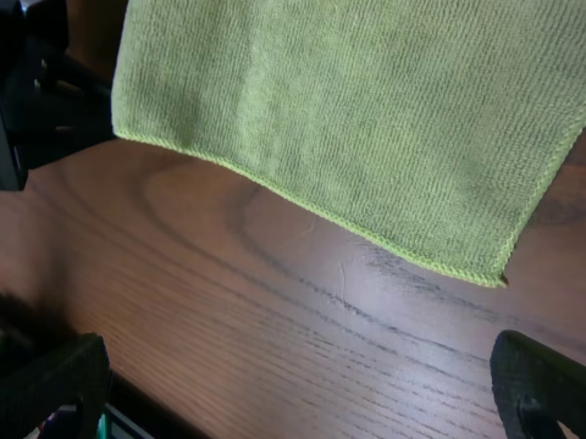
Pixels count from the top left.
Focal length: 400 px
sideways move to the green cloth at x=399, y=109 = Right 4.4 cm.
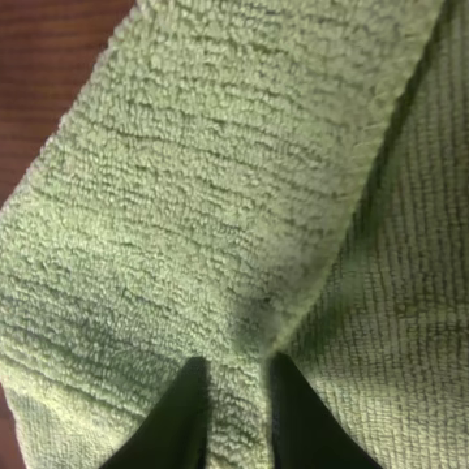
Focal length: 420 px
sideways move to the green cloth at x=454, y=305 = Right 4.2 cm.
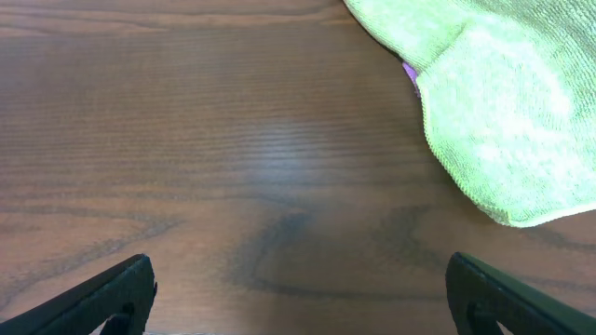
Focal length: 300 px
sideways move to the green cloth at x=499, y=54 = Right 13.6 cm.
